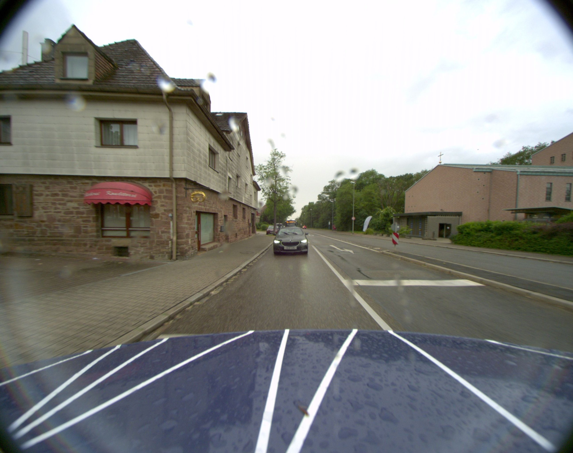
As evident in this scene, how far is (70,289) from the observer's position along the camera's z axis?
4.75m

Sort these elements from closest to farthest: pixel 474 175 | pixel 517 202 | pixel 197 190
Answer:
pixel 197 190, pixel 517 202, pixel 474 175

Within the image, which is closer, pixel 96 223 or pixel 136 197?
pixel 136 197

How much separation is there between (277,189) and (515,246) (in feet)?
71.5

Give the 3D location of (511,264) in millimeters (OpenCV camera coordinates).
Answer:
(10436, 1665, 9389)

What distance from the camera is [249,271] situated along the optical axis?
7478 millimetres

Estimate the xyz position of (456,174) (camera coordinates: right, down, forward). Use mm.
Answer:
(25578, -8237, 30463)

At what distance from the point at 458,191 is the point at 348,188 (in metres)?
22.3

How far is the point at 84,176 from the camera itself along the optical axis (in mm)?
7569

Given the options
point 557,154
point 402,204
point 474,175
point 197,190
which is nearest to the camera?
point 197,190

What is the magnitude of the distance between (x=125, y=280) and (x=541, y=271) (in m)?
14.9

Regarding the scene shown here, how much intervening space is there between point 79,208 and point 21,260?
2.50 metres

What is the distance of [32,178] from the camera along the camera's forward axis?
7709 millimetres

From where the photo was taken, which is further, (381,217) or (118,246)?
(381,217)

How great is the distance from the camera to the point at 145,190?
25.6ft

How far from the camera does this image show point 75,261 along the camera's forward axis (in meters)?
7.50

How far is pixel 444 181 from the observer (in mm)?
32820

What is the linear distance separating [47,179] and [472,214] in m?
40.2

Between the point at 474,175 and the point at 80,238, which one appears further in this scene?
the point at 474,175

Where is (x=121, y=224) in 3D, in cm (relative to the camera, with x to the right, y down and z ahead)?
(-680, -16, 821)

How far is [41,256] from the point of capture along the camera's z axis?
7763 mm

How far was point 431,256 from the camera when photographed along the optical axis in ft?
36.2

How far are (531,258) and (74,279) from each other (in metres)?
20.2
